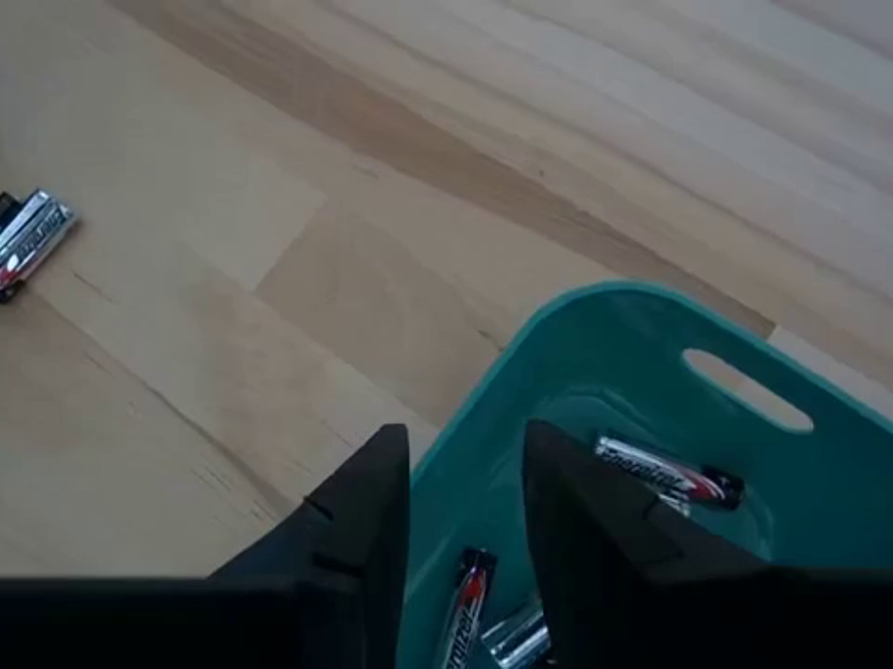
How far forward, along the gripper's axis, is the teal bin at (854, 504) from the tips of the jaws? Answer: 2.5 centimetres
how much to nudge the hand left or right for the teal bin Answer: right 9.9 centimetres
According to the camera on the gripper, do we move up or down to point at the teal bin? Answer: down
